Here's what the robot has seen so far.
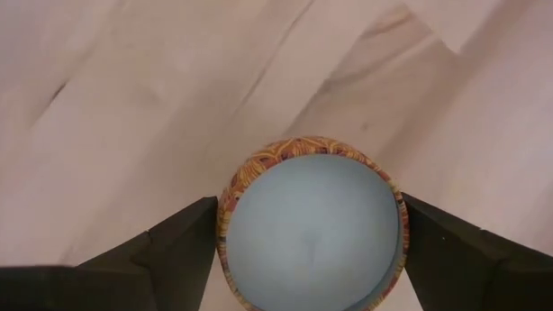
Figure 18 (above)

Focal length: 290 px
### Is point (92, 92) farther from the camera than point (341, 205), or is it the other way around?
point (92, 92)

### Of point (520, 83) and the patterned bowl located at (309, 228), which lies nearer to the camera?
patterned bowl located at (309, 228)

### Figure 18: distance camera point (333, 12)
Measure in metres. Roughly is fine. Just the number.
0.15

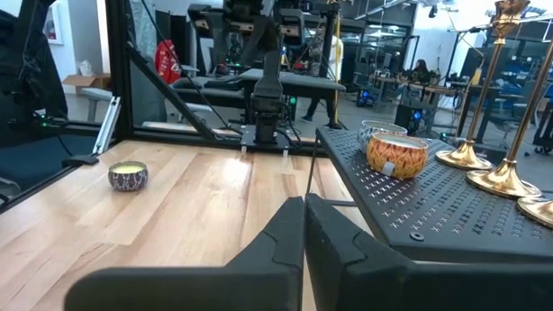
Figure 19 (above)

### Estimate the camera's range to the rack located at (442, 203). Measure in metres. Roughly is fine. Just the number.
0.26

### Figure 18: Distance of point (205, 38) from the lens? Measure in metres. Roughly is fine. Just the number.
0.14

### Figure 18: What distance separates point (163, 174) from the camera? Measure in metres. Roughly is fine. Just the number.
0.14

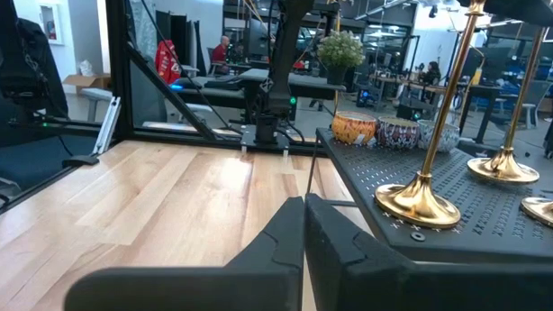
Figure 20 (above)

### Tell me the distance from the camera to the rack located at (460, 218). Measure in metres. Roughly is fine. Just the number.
0.23

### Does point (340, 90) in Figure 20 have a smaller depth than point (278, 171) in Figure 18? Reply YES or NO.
NO

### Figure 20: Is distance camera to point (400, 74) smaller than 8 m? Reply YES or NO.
YES

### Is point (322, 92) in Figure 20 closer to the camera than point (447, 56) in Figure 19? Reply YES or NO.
YES

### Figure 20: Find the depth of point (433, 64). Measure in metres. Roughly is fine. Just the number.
3.71

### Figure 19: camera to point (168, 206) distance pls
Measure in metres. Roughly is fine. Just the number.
0.46

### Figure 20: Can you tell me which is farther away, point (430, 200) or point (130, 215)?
point (130, 215)

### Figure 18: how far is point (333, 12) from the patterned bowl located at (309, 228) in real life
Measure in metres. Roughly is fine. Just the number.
0.11

